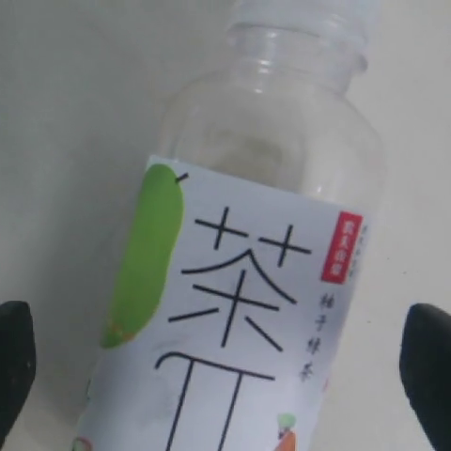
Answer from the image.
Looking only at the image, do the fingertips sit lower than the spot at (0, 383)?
Nope.
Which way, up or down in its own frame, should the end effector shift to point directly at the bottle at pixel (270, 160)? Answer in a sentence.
For pointing at the bottle at pixel (270, 160), the required vertical shift in the end effector's frame is up.
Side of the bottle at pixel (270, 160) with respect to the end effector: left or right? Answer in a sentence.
To bring the tool in line with the bottle at pixel (270, 160), nudge it right.
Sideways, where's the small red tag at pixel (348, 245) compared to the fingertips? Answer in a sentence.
The lateral move that lines the hand up with the small red tag at pixel (348, 245) is 3.1 cm to the right.
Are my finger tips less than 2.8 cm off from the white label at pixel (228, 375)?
yep
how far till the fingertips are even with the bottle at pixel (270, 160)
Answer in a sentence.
The approach depth from the fingertips to the bottle at pixel (270, 160) is about 0.8 cm.
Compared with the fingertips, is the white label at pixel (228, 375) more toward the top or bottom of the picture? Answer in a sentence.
The white label at pixel (228, 375) is nearer the bottom of the picture than the fingertips.
